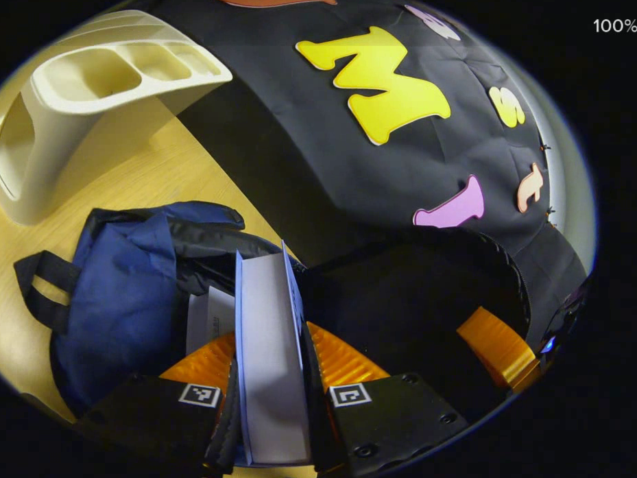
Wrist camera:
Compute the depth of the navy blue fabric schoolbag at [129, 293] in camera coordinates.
About 118 millimetres
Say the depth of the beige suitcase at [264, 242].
I can't see the beige suitcase here.
